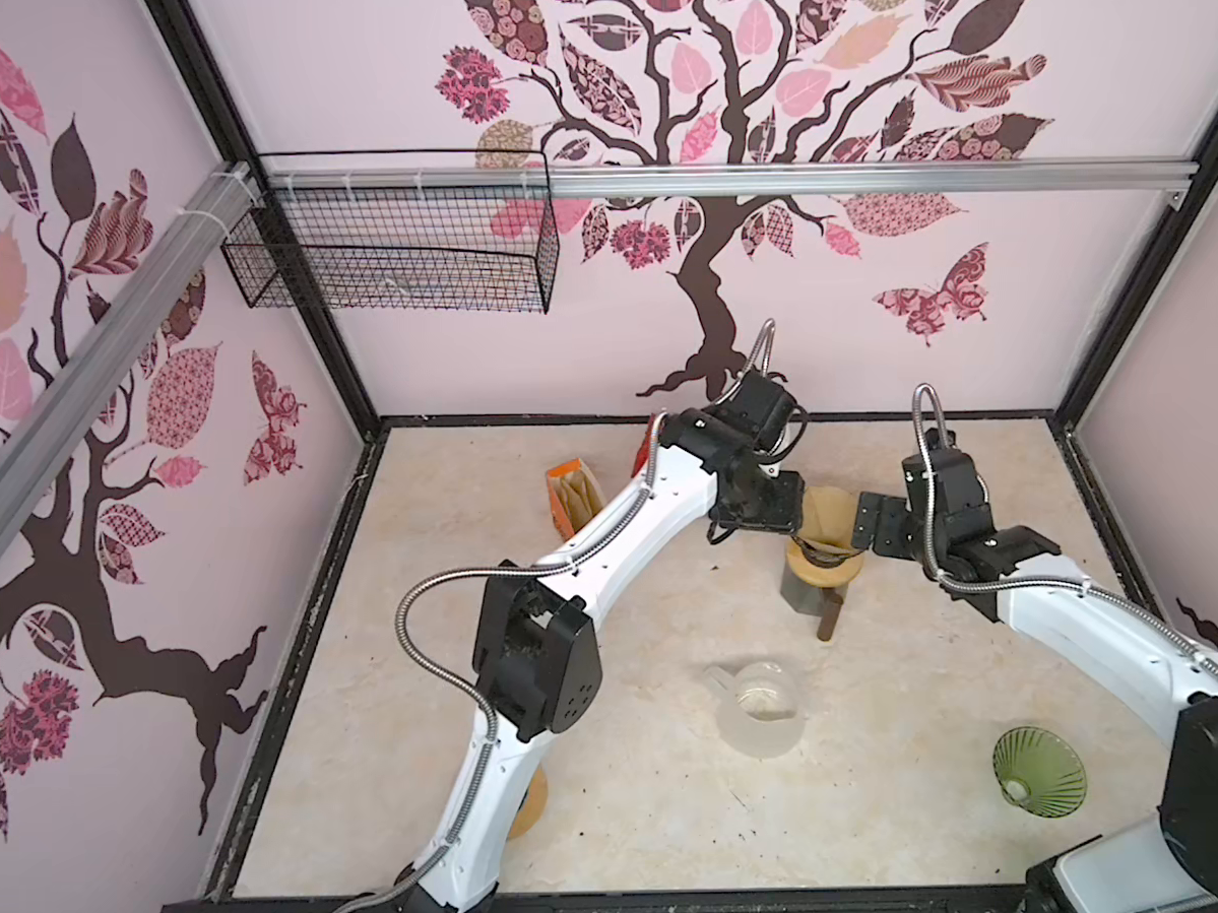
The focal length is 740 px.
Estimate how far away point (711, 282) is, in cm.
109.2
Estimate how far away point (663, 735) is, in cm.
89.6
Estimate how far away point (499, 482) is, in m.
1.151
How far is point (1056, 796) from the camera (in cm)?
80.5
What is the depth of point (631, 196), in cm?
98.5
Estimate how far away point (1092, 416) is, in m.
1.239
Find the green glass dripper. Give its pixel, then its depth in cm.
(1037, 771), 84.4 cm
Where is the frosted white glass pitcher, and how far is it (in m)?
(761, 711), 0.916 m
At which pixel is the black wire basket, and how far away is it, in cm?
(355, 233), 96.3 cm
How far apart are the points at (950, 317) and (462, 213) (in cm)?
73.9
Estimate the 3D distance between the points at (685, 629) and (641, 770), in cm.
19.1
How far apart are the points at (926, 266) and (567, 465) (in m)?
0.596
